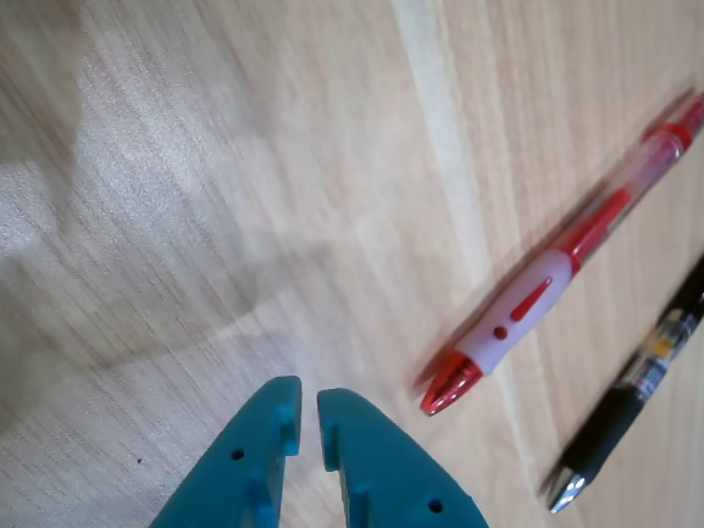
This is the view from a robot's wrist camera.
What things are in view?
Two pens, teal gripper jaws, wood-grain surface
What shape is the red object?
It is a long, thin cylinder with a tapered tip.
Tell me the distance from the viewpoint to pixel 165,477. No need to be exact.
Approximately 141 millimetres
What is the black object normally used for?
It is normally used for writing.
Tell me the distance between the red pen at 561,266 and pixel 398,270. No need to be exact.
Approximately 78 millimetres
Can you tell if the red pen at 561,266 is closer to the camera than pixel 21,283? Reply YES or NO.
NO
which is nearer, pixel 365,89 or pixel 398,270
Pixel 365,89
